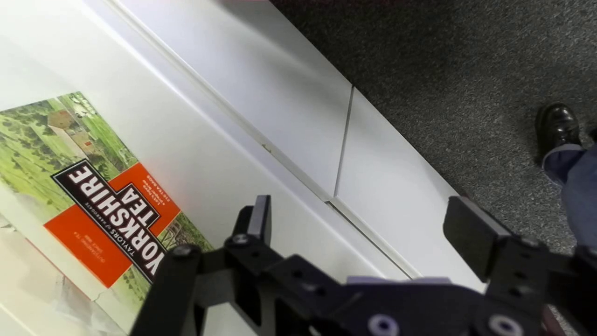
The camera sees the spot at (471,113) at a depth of 120.1 cm.
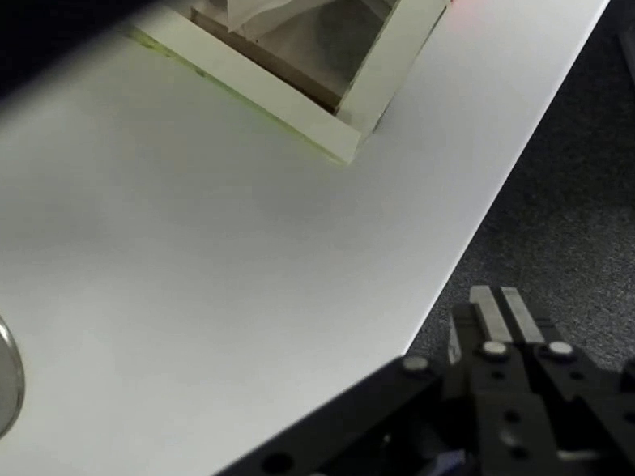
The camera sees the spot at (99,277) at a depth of 50.3 cm.
